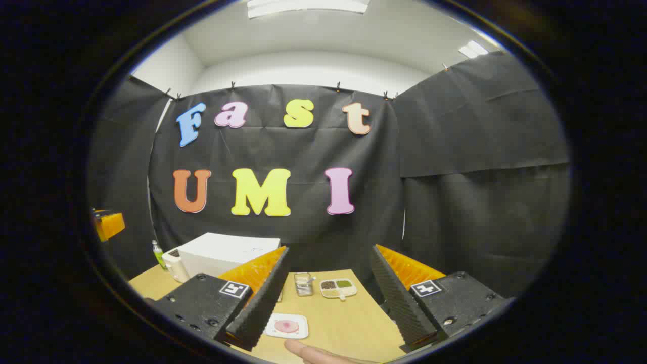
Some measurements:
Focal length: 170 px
If I'm looking through this camera, how far away is the surface at (424, 133)?
[A] 38.7 cm
[B] 18.1 cm
[C] 82.8 cm
=> C
camera to the surface at (393, 151) distance pls
[A] 104.8 cm
[B] 66.0 cm
[C] 166.5 cm
[D] 41.5 cm
=> A
How far is the surface at (413, 245) from me, looking through this camera?
[A] 42.9 cm
[B] 348.8 cm
[C] 86.2 cm
[D] 173.4 cm
=> C
Given the surface at (360, 105) and the surface at (447, 158), return the one farther from the camera.
[A] the surface at (360, 105)
[B] the surface at (447, 158)
=> A
Tell me how far into the scene the surface at (221, 179) sits, measured from the camera.
[A] 314.0 cm
[B] 201.0 cm
[C] 82.4 cm
[D] 128.7 cm
=> C
Camera distance of the surface at (412, 163)?
[A] 299.8 cm
[B] 536.6 cm
[C] 167.5 cm
[D] 93.6 cm
=> D
